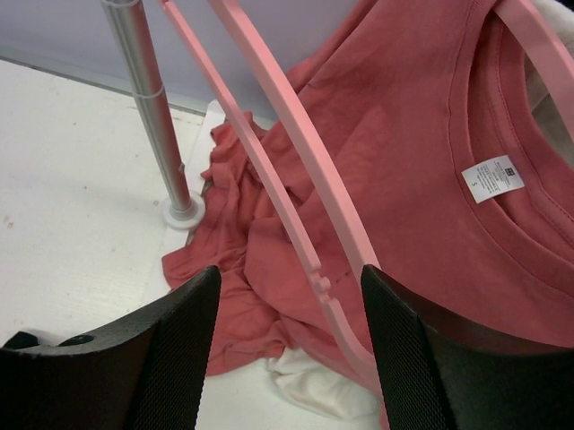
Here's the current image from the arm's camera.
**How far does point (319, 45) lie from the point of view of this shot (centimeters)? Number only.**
43.1

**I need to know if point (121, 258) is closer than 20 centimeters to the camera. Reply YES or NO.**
NO.

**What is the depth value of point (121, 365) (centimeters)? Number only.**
6.6

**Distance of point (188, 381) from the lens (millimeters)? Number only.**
107

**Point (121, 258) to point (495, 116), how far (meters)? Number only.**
0.439

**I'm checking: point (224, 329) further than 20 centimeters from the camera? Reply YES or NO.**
YES.

